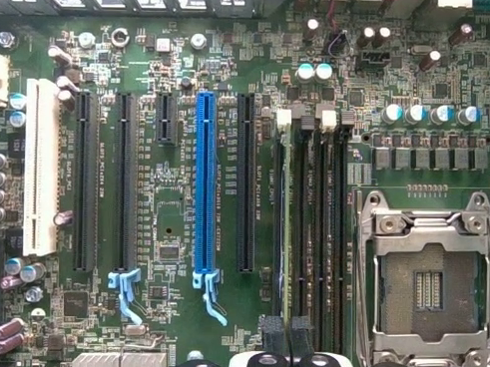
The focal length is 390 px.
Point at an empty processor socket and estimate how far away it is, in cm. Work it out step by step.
Location: (432, 283)
Edges: (355, 282), (488, 284)
Apparent size = sqrt((488 - 355)^2 + (284 - 282)^2) = 133 px
Physical size ≈ 7.1 cm
Depth = focal length * physical size / apparent size = 390 * 7.1 / 133 = 20.8 cm
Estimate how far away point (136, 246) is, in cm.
20.3
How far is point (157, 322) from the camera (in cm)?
20.3
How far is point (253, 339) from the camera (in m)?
0.205
